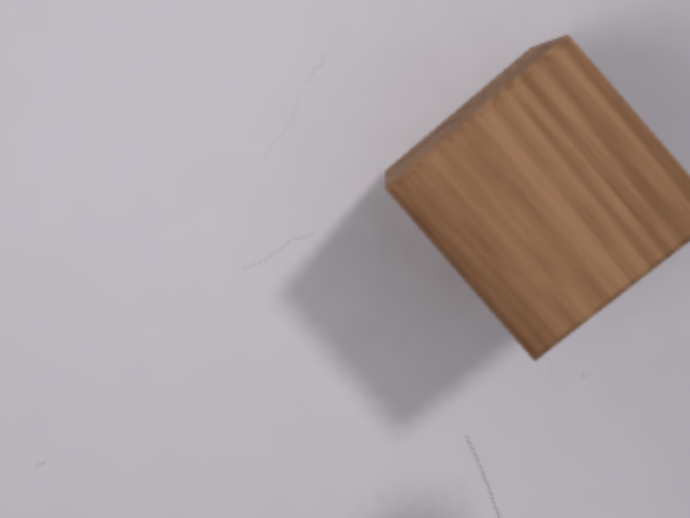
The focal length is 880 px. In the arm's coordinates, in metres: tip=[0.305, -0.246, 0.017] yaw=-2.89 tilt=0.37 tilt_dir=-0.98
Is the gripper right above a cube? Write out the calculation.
Cube: at (549, 195)
Going straight down, the gripper lands at: (372, 284)
Error right in the image ~ 0.024 m
Error up in the image ~ 0.020 m
Image right, in the arm's axes = (cos(yaw), sin(yaw)) = (cos(-2.89), sin(-2.89)) = (-0.969, -0.249)
Image up, in the arm's axes = (-sin(yaw), cos(yaw)) = (0.249, -0.969)
Move = error right * image right + error up * image up = 0.024 * (-0.969, -0.249) + 0.020 * (0.249, -0.969) = (-0.018, -0.025) m
New position = tip + move = (0.305, -0.246) + (-0.018, -0.025) = (0.287, -0.271) m
Length of the move = sqrt((-0.018)**2 + (-0.025)**2) = 0.031 m
Lined up (within 0.02 m)? 0.031 >= 0.02, so no
